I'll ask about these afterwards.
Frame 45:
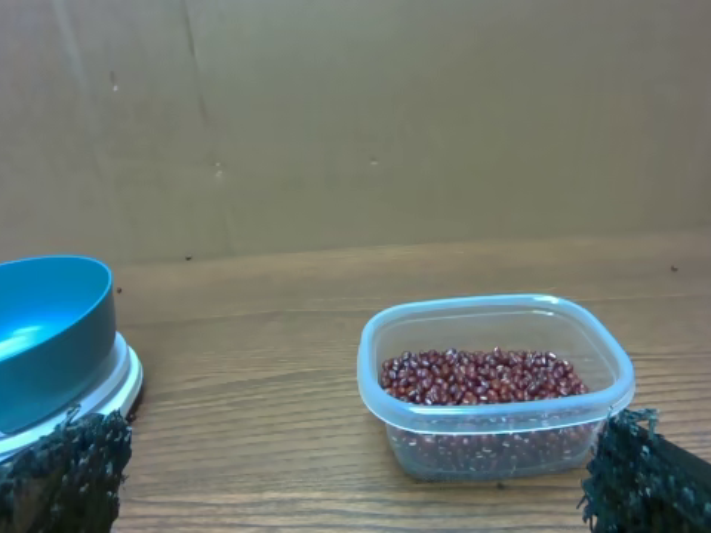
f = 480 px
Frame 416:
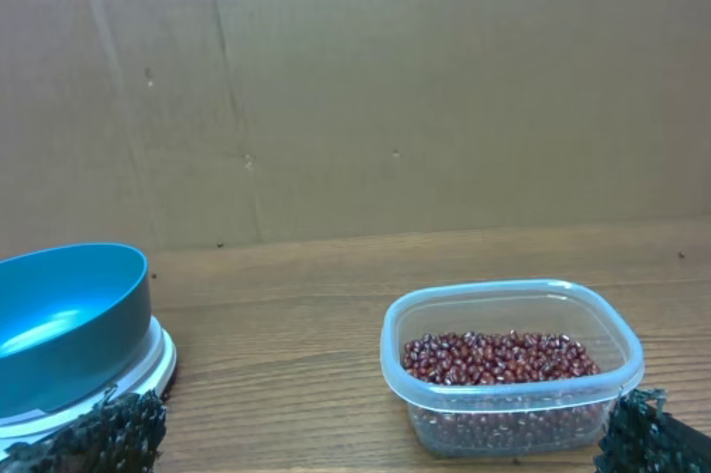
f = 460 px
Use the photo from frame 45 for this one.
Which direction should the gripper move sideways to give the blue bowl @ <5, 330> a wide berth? right
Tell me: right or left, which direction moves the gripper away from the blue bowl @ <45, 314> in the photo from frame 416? right
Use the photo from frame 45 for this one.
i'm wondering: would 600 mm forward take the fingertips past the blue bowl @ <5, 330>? yep
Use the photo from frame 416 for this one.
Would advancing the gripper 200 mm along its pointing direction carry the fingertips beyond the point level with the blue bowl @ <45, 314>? nope
